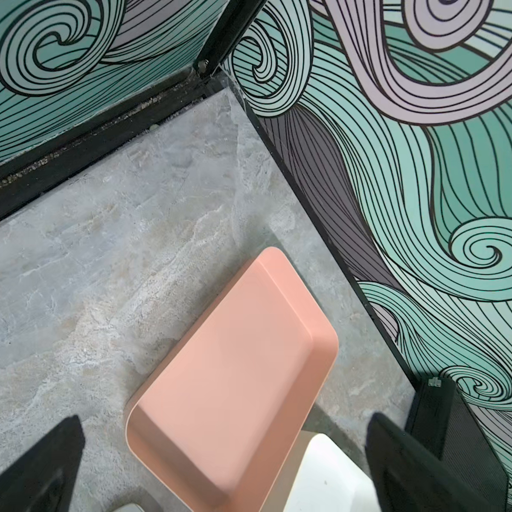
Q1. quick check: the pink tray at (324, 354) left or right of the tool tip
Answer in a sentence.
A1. Relative to the end effector, the pink tray at (324, 354) falls on the right.

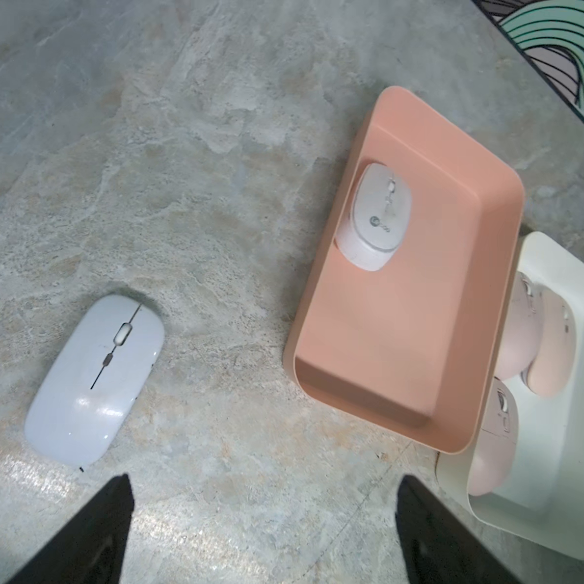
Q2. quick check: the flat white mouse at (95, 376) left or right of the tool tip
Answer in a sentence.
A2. Relative to the end effector, the flat white mouse at (95, 376) falls on the left.

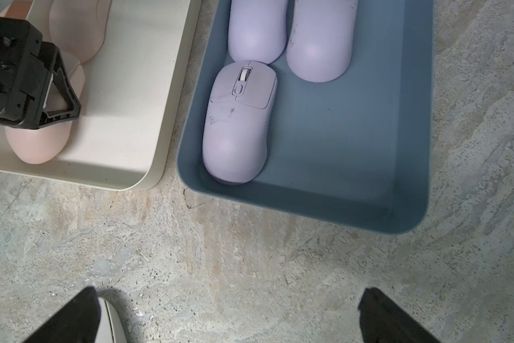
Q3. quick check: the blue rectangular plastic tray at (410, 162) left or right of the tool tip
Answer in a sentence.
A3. Relative to the end effector, the blue rectangular plastic tray at (410, 162) falls on the right.

